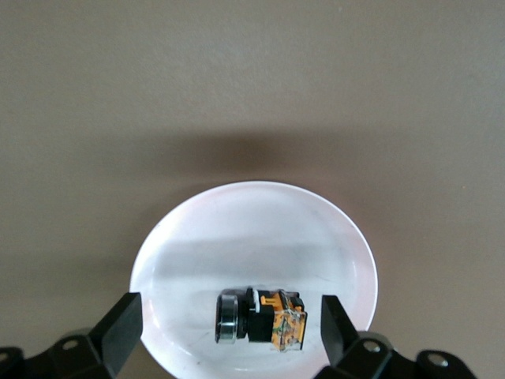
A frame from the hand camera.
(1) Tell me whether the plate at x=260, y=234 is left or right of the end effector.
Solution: Right
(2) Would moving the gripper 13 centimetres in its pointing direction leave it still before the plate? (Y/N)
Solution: N
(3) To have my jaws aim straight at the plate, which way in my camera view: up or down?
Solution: Up
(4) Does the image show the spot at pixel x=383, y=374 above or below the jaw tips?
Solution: Below
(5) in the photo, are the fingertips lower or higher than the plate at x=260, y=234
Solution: Lower
